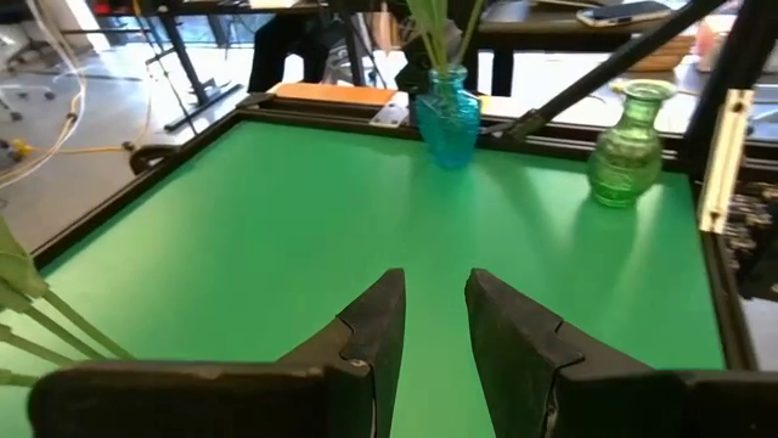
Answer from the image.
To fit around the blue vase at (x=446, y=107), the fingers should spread 8.5 cm.
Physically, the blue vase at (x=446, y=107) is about 13.2 cm in length.
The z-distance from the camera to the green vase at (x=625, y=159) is 42.8 cm.
